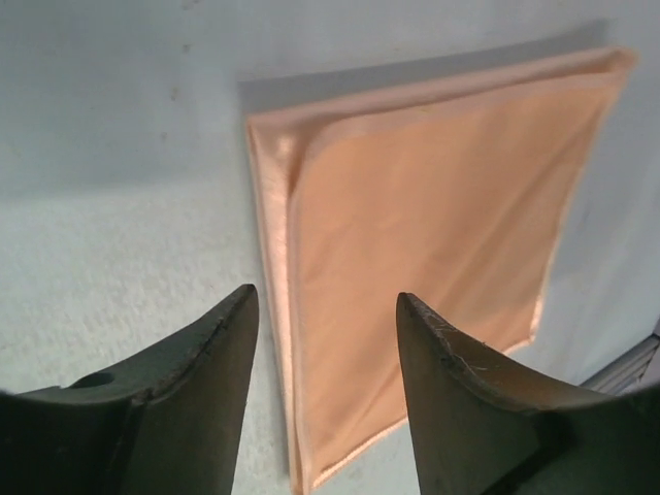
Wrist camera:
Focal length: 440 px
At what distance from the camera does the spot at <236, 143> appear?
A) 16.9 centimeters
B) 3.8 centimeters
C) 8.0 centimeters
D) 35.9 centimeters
A) 16.9 centimeters
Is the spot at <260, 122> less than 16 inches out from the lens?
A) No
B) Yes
B) Yes
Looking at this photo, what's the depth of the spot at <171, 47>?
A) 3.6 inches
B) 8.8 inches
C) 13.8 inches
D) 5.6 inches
D) 5.6 inches
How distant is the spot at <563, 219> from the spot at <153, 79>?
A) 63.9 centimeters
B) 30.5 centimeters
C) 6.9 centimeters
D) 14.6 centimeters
B) 30.5 centimeters
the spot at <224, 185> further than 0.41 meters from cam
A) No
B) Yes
A) No
